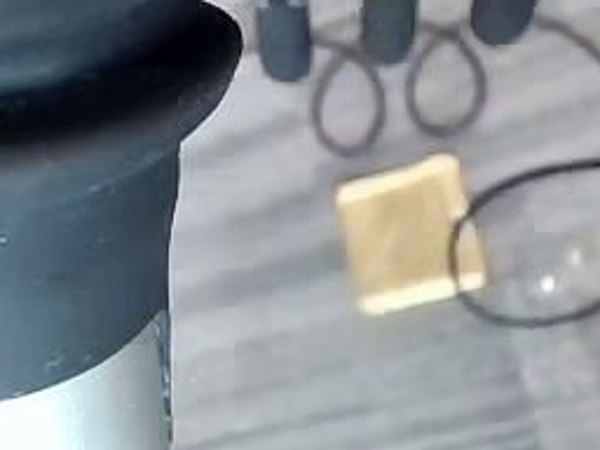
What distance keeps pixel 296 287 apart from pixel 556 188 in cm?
24.5

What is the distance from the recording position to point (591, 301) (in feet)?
1.829

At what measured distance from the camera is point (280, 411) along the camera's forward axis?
657mm

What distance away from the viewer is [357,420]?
62.9 centimetres

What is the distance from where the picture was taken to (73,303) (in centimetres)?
6.4

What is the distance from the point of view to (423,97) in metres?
0.609

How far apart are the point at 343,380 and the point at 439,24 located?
1.058ft

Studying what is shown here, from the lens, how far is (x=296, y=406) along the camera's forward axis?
65.0 cm

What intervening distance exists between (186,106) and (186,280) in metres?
0.649

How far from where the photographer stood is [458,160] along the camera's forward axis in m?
0.598

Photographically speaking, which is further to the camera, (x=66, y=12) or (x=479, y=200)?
(x=479, y=200)

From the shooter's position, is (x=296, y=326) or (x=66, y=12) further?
(x=296, y=326)

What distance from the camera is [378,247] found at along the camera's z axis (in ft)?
2.031

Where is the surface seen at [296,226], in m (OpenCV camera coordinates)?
(-0.003, 0.000, 0.655)

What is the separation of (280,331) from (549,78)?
32.5 cm

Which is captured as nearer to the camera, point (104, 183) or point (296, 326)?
point (104, 183)

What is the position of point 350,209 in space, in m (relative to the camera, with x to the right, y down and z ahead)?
(0.045, -0.014, 0.630)

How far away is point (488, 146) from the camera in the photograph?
0.588 metres

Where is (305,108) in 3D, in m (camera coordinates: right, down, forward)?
(0.005, -0.108, 0.654)

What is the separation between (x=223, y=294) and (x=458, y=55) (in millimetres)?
308

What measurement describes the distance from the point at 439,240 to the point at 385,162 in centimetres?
8.4
